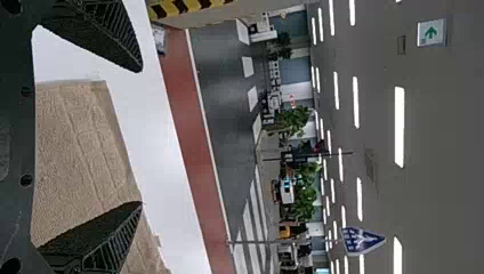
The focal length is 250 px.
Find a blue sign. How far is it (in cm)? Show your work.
Location: (361, 241)
Edges: (344, 241), (385, 241)
Size in the image = 385 - 344 = 41 px
Physical size: about 46.6 cm
Distance from the camera = focal length * physical size / size in the image = 250 * 46.6 / 41 = 284.1 cm
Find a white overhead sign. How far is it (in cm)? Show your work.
Location: (421, 29)
Edges: (429, 21), (432, 45)
Size in the image = sqrt((432 - 429)^2 + (45 - 21)^2) = 24 px
Physical size: about 23.5 cm
Distance from the camera = focal length * physical size / size in the image = 250 * 23.5 / 24 = 244.8 cm
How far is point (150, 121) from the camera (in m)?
0.449
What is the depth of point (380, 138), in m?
4.734
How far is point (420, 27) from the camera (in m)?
2.478
